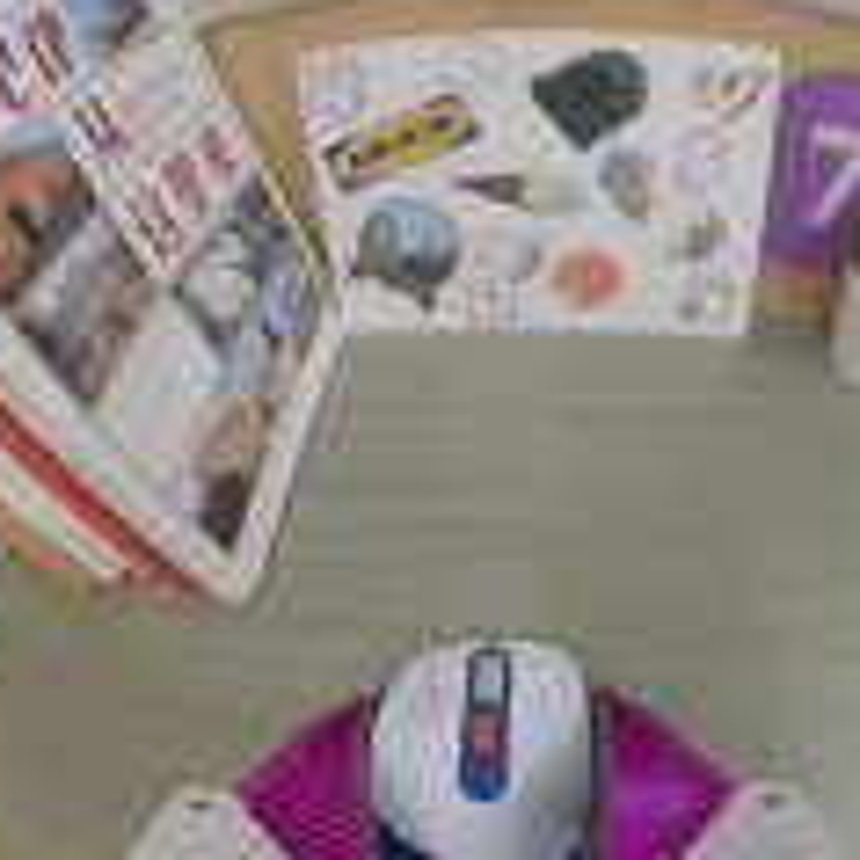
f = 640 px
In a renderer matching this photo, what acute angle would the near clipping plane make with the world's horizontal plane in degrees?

40 deg

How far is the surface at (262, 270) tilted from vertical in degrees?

14 deg

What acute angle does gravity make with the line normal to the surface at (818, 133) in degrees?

88 deg

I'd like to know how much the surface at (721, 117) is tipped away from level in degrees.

81 deg

